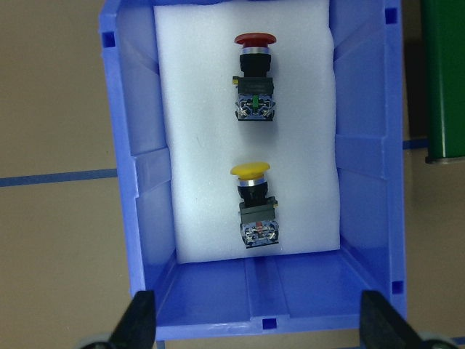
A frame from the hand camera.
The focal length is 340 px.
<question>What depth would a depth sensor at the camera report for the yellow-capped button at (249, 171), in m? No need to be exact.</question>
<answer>It's roughly 0.32 m from the lens.</answer>
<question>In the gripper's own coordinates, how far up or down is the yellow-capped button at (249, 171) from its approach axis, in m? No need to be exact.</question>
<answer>Move 0.04 m up.</answer>
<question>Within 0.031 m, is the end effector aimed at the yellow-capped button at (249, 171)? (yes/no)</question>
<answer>No.</answer>
